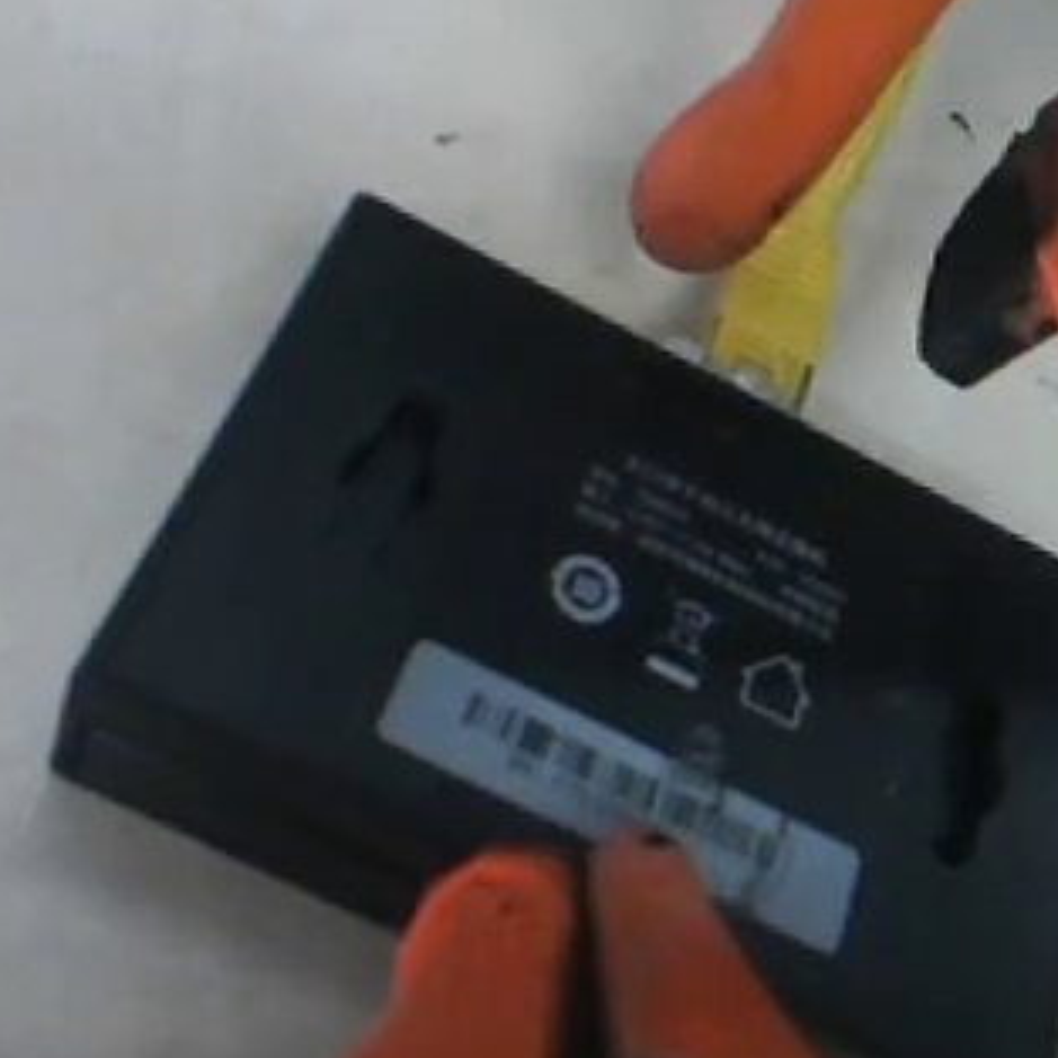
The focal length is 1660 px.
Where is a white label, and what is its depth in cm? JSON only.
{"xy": [461, 718], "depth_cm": 12.5}
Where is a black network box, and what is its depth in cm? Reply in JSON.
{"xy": [491, 576], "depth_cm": 13.1}
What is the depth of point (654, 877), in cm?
10.8
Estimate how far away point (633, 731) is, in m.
0.129
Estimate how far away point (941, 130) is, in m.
0.205
